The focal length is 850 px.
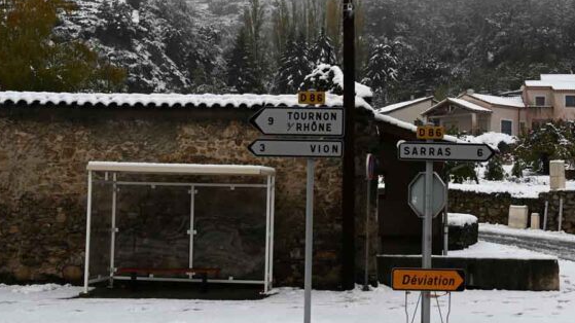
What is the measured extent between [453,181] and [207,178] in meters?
29.1

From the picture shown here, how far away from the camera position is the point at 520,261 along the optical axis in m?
14.2

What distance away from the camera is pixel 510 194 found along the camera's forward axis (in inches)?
1402

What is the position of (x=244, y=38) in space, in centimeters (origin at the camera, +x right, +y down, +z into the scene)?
(-393, -1126, 7817)

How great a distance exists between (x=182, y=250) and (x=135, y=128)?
87.8 inches

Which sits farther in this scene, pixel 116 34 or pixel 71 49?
pixel 116 34

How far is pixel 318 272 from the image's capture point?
14.3 m

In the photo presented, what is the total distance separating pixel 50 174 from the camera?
573 inches

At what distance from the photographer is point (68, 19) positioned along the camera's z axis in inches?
3081

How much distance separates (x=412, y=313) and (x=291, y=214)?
3149 millimetres

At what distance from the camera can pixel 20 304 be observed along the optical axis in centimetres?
1259

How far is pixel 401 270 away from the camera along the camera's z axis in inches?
402

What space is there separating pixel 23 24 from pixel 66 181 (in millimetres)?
26344

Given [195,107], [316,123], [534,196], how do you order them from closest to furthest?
[316,123], [195,107], [534,196]

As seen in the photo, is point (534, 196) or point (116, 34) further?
point (116, 34)

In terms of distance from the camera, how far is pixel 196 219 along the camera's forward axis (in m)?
14.4

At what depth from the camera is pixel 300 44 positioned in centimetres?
7342

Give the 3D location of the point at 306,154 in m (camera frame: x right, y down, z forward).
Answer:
(0.24, -0.08, 10.77)

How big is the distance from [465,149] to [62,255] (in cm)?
733

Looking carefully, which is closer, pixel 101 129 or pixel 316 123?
pixel 316 123

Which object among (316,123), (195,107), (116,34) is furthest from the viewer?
(116,34)

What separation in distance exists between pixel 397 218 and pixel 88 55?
23.1 metres

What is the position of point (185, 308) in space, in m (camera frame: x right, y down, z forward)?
(-1.47, 2.12, 12.36)
